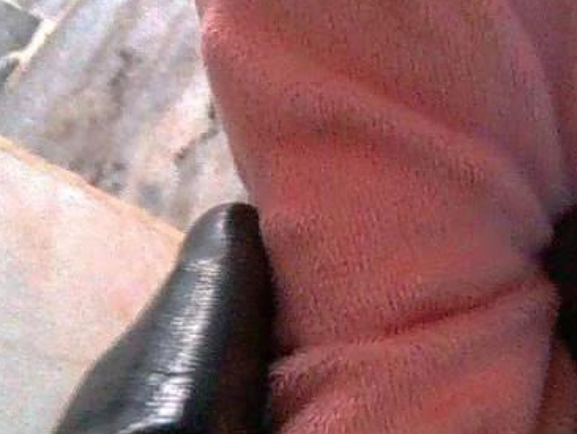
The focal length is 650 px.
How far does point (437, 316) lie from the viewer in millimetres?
74

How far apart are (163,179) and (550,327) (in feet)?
1.385

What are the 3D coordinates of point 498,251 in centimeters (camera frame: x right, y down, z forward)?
(2.7, 0.5, 8.0)

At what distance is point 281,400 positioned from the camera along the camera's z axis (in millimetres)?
70

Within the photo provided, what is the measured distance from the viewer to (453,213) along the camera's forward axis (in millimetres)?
78

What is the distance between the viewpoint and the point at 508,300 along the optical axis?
7.8 centimetres

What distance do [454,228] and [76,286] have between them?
0.431m

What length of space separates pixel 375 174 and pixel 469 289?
0.060 ft

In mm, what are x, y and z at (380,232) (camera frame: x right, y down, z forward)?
(11, 2, 77)

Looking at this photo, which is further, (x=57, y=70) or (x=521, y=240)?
(x=57, y=70)

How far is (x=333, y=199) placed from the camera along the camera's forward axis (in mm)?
80

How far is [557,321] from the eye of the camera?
82 mm

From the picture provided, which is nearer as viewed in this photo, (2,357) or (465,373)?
(465,373)

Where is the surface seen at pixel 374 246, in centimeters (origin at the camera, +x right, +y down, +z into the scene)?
(1.0, 0.4, 7.6)

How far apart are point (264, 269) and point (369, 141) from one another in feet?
0.068

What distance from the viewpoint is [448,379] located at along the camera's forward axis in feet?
0.227

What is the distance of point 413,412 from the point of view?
2.63 inches

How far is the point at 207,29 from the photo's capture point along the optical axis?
8.8 centimetres

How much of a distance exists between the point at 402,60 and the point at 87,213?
437 millimetres

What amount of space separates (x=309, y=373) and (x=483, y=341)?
2.1 cm

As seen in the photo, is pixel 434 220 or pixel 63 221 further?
pixel 63 221
